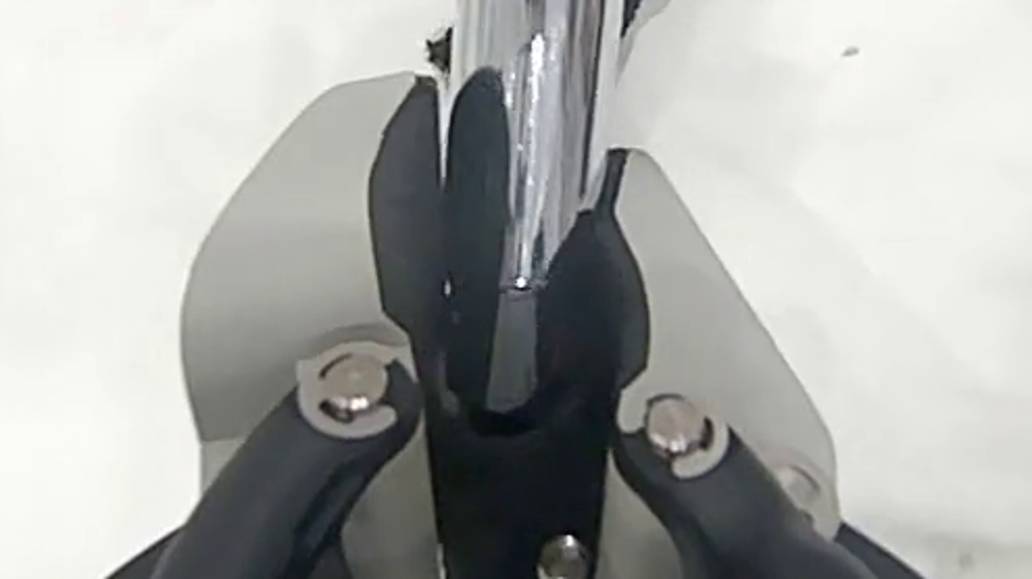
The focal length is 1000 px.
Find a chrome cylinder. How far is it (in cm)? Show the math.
Location: (530, 42)
Endpoints: (444, 186), (593, 202)
Size in the image = sqrt((593 - 444)^2 + (202 - 186)^2) = 150 px
Actual size: about 1.7 cm
Distance from the camera = focal length * actual size / size in the image = 1000 * 1.7 / 150 = 11.3 cm
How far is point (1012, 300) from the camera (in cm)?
13.6
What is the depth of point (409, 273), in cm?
10.2
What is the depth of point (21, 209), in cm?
15.3
